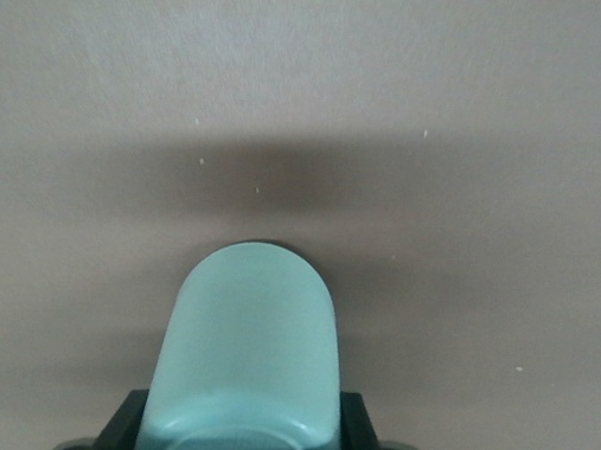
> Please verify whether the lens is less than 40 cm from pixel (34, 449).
yes
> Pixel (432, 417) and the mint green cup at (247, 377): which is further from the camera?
pixel (432, 417)
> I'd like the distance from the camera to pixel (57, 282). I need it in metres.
0.192
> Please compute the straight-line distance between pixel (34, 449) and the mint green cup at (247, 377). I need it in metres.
0.161
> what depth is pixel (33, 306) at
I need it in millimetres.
194
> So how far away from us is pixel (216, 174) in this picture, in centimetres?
18.3
